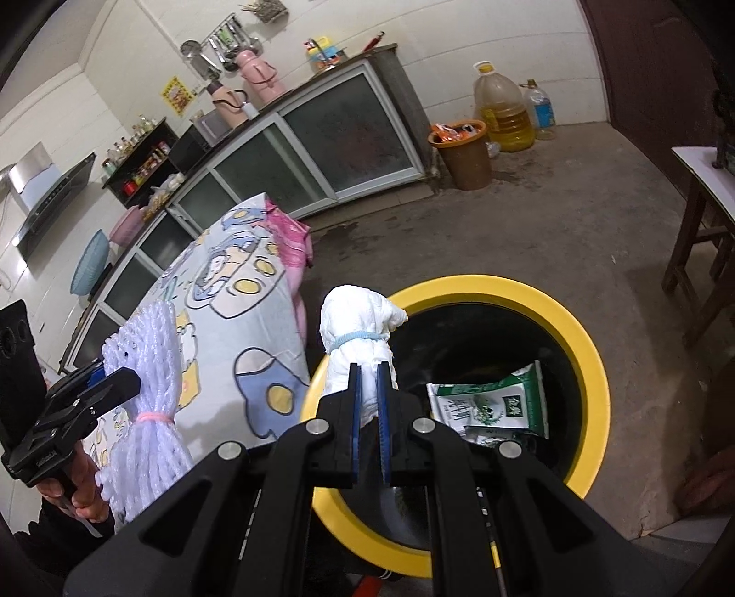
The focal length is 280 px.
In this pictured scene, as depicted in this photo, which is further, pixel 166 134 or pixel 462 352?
pixel 166 134

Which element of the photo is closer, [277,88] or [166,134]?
[277,88]

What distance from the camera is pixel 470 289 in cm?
25.9

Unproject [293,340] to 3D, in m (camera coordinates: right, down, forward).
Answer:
(-0.116, 0.064, 0.430)

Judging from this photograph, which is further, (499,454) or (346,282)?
(346,282)

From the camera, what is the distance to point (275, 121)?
1039 millimetres

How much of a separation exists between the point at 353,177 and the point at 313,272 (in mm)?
503

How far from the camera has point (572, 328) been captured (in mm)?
181

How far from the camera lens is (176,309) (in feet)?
1.619

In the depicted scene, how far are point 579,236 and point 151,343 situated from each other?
1.057 meters

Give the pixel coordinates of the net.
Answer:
(147, 368)

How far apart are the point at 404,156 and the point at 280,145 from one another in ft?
1.941

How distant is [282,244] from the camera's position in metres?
0.709

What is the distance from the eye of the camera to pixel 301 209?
1.484 metres

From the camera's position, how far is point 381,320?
152 millimetres

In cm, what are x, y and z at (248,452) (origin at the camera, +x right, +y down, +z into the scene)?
(-3.5, 4.5, 6.8)

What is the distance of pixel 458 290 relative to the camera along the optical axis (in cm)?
26.5

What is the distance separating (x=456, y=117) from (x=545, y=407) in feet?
5.352
